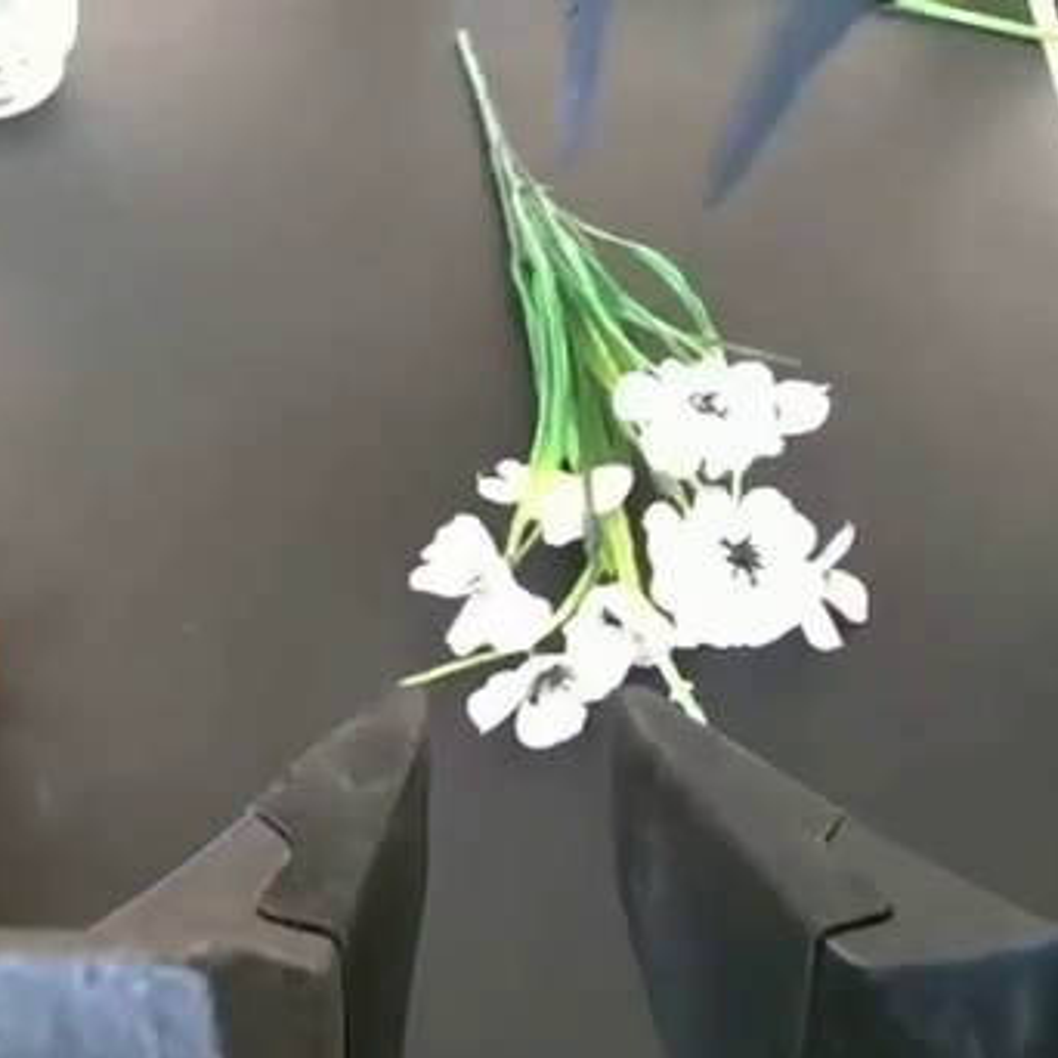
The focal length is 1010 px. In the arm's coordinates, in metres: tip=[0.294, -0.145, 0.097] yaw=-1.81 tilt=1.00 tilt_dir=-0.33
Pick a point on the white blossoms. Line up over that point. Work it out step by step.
White blossoms: at (663, 558)
Going straight down, the gripper lands at: (421, 985)
Error right in the image ≈ 0.053 m
Error up in the image ≈ 0.089 m
Image right, in the arm's axes = (cos(yaw), sin(yaw)) = (cos(-1.81), sin(-1.81)) = (-0.237, -0.972)
Image up, in the arm's axes = (-sin(yaw), cos(yaw)) = (0.972, -0.237)
Move = error right × image right + error up × image up = 0.053 × (-0.237, -0.972) + 0.089 × (0.972, -0.237) = (0.074, -0.073) m
Goal = tip + move = (0.294, -0.145) + (0.074, -0.073) = (0.368, -0.218) m
Length of the move = √(0.074² + (-0.073)²) = 0.104 m
Already lined up (within 0.02 m)? 0.104 ≥ 0.02, so no
